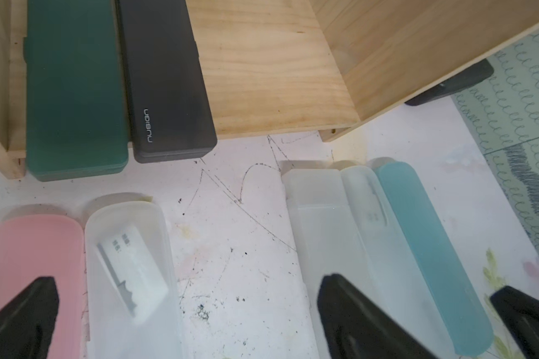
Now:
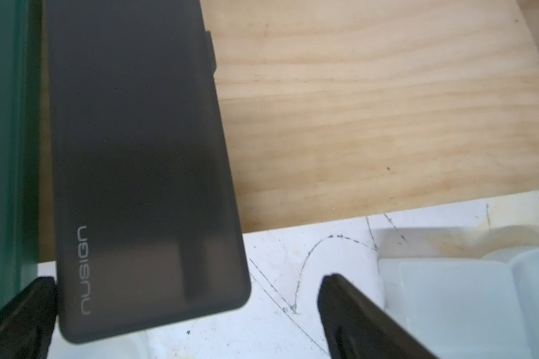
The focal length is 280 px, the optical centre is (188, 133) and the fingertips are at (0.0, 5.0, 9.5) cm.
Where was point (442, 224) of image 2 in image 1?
[311, 159]
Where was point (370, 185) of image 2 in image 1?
[271, 117]
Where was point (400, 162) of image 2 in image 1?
[283, 108]
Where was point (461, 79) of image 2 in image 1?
[307, 76]
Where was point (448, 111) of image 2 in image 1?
[302, 89]
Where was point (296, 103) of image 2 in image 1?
[237, 80]
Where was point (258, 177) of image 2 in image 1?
[222, 110]
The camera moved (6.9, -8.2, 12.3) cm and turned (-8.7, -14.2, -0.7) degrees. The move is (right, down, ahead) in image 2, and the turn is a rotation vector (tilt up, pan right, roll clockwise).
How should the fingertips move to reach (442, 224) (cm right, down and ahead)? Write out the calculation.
Same point in image 1: (311, 159)
Lens distortion: small
Corrected for the turn = (311, 159) rotated by (8.7, 14.2, 0.7) degrees = (405, 119)
Disparity in y = 119 - 224 = -105 px
Pixels from centre = 119 - 133 = -14 px
Depth = (focal length * move down - pixels from centre * move ahead) / disparity = (280 * (-8.2) - (-14) * 12.3) / (-105) = (-2296 - (-172.2)) / (-105) = -2123.8 / (-105) = 20.2 cm
Right of the camera ≈ 18.4 cm
Down from the camera ≈ 6.3 cm
Offset = (right, down, depth) - fingertips = (18.4, 6.3, 20.2) - (0.0, 5.0, 9.5) = (18.4, 1.3, 10.7) cm
Between the fingers? no
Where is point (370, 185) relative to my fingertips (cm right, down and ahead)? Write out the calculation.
Same point in image 1: (271, 117)
Lens distortion: small
Corrected for the turn = (271, 117) rotated by (8.7, 14.2, 0.7) degrees = (358, 71)
Disparity in y = 71 - 185 = -114 px
Pixels from centre = 71 - 133 = -62 px
Depth = (focal length * move down - pixels from centre * move ahead) / disparity = (280 * (-8.2) - (-62) * 12.3) / (-114) = (-2296 - (-762.6)) / (-114) = -1533.4 / (-114) = 13.5 cm
Right of the camera = (x - centre x) * depth / focal length = (370 - 188) * 13.5 / 280 = 8.8 cm
Down from the camera = (y - centre y) * depth / focal length = (185 - 133) * 13.5 / 280 = 2.5 cm
Offset = (right, down, depth) - fingertips = (8.8, 2.5, 13.5) - (0.0, 5.0, 9.5) = (8.8, -2.5, 4.0) cm
Between the fingers? no
